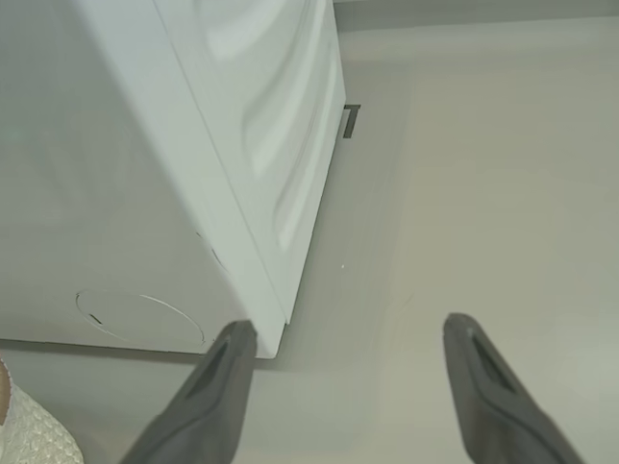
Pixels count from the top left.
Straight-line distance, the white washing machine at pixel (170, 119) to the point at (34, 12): eighty-five millimetres.
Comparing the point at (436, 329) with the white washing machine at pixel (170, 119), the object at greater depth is the point at (436, 329).
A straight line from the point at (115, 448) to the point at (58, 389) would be one hundred four millimetres long.
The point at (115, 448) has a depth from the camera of four hundred forty-three millimetres.
